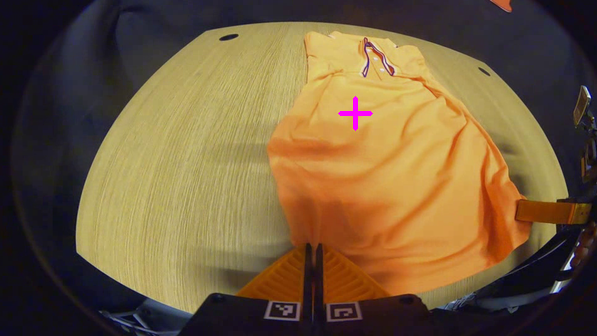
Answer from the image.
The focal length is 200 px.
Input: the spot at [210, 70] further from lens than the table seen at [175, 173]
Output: yes
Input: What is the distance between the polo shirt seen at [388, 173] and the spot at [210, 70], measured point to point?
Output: roughly 364 millimetres
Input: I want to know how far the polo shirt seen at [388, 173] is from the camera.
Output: roughly 182 millimetres
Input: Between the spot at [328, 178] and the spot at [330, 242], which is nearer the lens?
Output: the spot at [330, 242]
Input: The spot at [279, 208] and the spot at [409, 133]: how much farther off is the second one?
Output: roughly 34 millimetres
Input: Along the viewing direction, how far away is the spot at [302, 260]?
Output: roughly 121 millimetres
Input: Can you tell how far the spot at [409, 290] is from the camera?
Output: roughly 123 millimetres
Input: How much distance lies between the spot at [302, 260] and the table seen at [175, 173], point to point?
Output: roughly 172 millimetres
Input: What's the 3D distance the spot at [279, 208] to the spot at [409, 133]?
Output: roughly 176 millimetres
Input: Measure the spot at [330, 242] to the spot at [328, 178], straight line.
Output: roughly 67 millimetres
